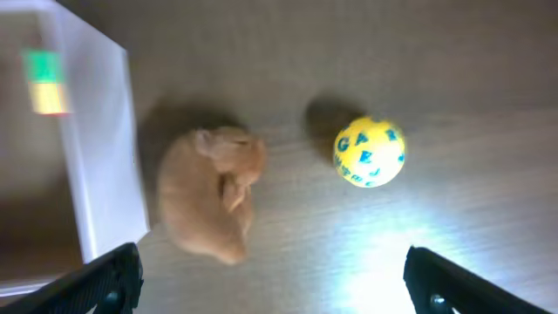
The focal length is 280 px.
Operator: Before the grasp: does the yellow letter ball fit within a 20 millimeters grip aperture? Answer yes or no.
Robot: No
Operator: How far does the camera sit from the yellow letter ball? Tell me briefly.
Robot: I'd estimate 242 millimeters.
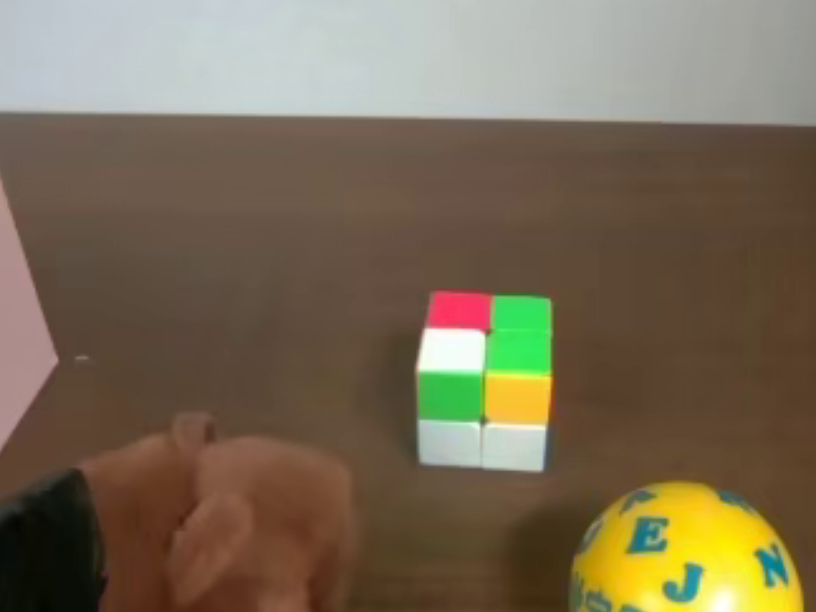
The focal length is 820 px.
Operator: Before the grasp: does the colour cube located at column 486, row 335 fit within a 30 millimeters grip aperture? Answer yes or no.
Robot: No
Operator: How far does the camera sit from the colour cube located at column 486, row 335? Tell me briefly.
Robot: I'd estimate 311 millimeters.
